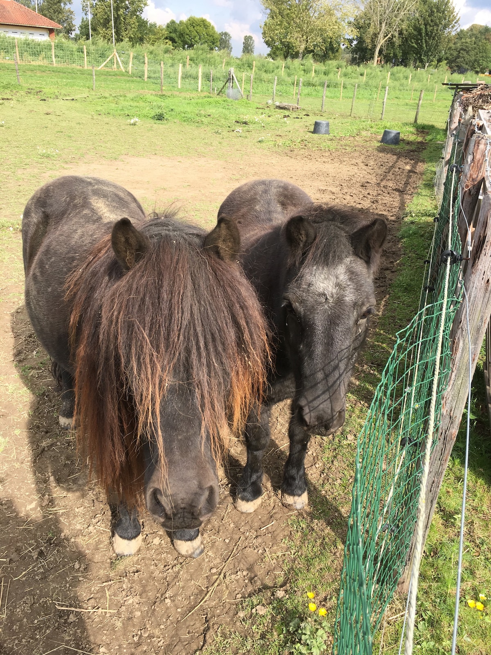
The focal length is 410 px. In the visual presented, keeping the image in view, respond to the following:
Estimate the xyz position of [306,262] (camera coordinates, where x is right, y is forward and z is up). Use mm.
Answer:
(342, 2303, 367)

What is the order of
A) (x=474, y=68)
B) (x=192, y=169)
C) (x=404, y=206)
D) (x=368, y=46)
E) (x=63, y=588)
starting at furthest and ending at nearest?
(x=474, y=68) → (x=368, y=46) → (x=192, y=169) → (x=404, y=206) → (x=63, y=588)

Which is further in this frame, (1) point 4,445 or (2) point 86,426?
(1) point 4,445

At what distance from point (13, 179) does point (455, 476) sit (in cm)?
983

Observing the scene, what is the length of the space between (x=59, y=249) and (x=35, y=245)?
77 cm

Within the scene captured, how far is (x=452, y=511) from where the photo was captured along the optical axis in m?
2.86

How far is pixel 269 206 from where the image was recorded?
3969 millimetres

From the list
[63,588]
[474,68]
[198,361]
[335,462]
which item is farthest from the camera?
[474,68]

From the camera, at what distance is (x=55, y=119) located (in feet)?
49.6

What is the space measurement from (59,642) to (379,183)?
10.6m

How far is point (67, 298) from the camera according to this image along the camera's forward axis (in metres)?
2.31

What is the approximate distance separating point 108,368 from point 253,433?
1422 millimetres

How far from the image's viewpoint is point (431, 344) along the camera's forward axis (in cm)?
266

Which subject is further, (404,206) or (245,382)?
(404,206)

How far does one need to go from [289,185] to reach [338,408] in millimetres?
3318

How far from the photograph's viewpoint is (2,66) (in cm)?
2350

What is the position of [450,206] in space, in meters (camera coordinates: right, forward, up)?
(1.88, 3.75, 1.11)

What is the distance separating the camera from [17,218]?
23.2ft

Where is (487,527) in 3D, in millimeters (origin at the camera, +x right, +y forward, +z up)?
(1640, 2770, -1350)

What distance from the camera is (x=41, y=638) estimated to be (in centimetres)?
217

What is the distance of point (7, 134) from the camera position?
491 inches

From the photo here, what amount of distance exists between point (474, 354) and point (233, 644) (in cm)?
199

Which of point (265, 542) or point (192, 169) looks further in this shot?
point (192, 169)
